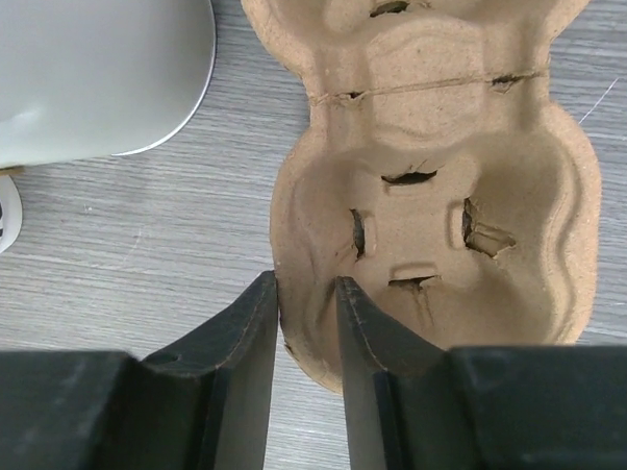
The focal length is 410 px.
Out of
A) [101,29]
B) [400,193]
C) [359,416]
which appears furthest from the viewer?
[400,193]

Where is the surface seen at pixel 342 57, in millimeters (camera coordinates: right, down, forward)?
(9, -52, 120)

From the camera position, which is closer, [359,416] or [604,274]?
[359,416]

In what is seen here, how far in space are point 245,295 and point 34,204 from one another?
0.158m

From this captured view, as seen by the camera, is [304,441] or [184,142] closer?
[184,142]

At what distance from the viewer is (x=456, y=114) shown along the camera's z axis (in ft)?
0.410

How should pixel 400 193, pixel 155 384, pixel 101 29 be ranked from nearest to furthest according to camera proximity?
pixel 155 384 → pixel 101 29 → pixel 400 193

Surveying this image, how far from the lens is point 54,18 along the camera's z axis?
0.090 metres

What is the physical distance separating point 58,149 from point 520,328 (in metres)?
0.162

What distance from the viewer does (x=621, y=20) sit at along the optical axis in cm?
16.2

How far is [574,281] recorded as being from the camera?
12.8cm

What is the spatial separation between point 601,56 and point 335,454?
23.4 centimetres

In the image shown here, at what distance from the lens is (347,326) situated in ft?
0.326

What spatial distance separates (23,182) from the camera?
20.6 centimetres

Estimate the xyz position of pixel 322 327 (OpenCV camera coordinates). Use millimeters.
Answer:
(3, 33, 145)

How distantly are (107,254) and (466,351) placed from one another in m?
0.215

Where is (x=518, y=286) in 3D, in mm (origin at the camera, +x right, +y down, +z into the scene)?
(74, 19, 147)

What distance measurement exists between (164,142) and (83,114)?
79 millimetres

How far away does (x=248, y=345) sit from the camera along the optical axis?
3.26 inches

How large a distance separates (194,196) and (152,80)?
2.68 inches

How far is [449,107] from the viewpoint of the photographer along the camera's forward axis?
124 mm

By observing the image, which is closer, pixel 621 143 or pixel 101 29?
pixel 101 29

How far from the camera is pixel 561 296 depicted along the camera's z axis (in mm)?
130
